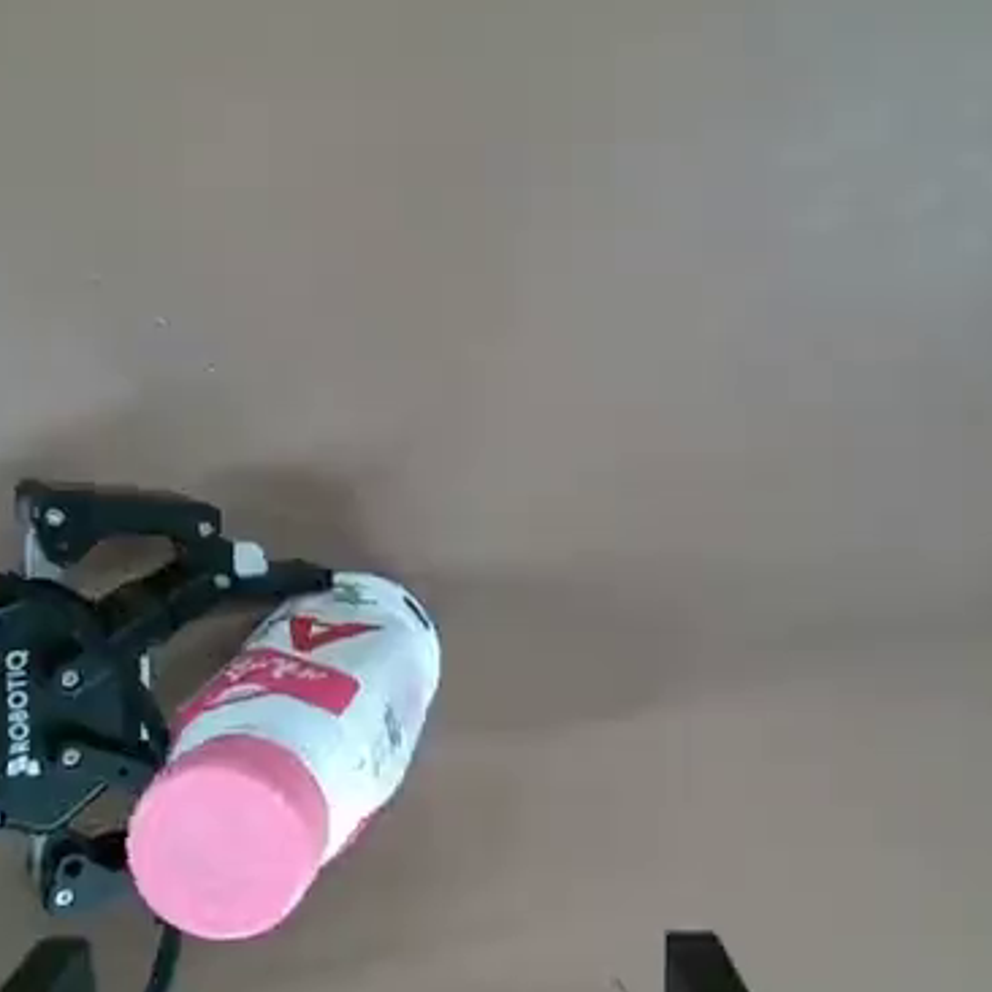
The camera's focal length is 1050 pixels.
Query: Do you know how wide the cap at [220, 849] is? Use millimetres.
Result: 40 millimetres
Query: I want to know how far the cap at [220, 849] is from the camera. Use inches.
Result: 8.1 inches
